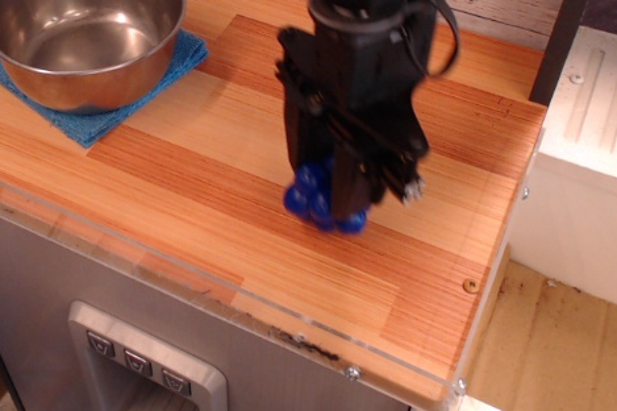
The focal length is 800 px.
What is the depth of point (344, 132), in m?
0.366
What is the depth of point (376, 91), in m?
0.348
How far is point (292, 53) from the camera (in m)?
0.378
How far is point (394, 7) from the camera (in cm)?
32.1
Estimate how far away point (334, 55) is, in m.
0.338
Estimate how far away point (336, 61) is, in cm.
33.8
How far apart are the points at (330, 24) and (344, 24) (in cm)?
0.6
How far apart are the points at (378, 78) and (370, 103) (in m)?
0.011
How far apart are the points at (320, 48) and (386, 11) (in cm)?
3.8
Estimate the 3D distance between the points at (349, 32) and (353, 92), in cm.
3.4
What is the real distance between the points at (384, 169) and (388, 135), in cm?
2.2
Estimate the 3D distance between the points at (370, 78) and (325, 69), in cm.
2.0
